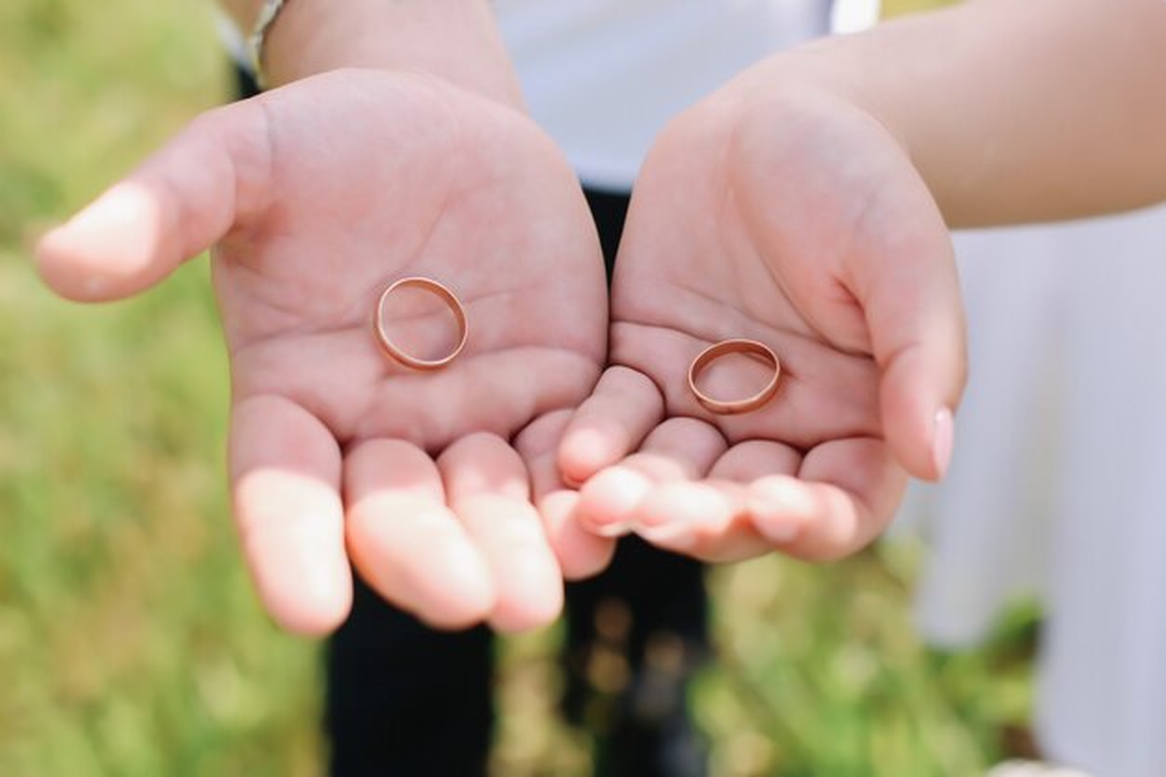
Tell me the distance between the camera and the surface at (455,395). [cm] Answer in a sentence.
Its depth is about 49.5 cm.
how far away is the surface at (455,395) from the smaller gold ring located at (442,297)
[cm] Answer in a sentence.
They're about 2.7 cm apart.
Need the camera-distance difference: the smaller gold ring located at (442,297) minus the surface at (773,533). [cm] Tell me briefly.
Approximately 7.1 cm.
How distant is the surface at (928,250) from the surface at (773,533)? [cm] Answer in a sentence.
It's about 6.7 cm.
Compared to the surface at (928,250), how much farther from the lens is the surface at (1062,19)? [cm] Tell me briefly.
About 9.8 cm.
